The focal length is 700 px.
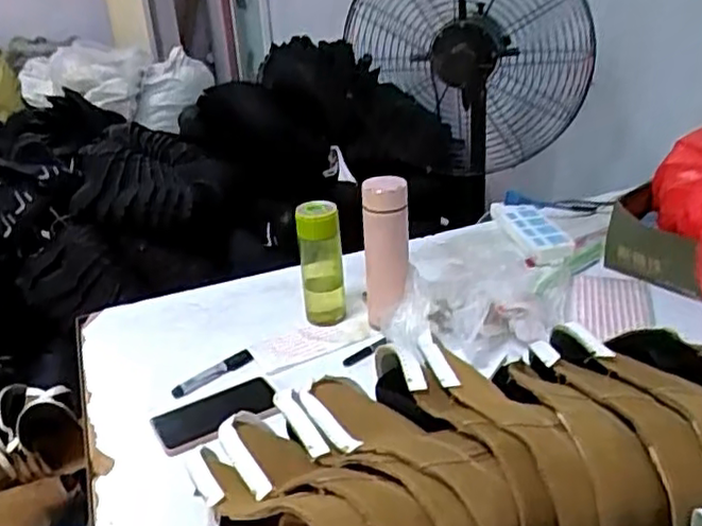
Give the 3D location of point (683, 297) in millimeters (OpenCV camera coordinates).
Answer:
(539, 56, 1159)

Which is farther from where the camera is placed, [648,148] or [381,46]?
[381,46]

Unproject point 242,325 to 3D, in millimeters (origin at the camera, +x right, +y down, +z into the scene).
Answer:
(-182, 104, 1164)

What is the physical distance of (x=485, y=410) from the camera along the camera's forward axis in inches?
28.01

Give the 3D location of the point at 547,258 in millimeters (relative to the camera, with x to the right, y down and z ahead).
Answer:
(353, -9, 1274)

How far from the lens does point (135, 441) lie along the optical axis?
0.872 meters

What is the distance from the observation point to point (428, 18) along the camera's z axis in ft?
5.927

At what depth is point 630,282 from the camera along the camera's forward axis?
118.8cm

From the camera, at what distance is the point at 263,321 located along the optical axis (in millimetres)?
1162

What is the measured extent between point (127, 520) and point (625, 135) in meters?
1.426

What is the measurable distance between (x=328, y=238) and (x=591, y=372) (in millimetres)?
439

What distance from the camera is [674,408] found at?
695 mm

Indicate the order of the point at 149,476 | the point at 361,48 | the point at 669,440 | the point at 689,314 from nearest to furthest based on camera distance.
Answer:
the point at 669,440 < the point at 149,476 < the point at 689,314 < the point at 361,48

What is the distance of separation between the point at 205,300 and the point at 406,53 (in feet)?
3.070

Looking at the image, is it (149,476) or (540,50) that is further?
(540,50)

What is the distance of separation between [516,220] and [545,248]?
13.9 cm

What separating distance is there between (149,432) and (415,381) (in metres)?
0.371

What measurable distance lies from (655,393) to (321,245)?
522 millimetres

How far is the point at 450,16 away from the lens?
1.792m

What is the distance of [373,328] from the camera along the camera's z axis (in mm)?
1093

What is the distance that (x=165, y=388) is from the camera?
99.5 cm

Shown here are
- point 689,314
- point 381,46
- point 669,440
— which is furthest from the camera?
point 381,46

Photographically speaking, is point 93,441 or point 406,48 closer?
point 93,441
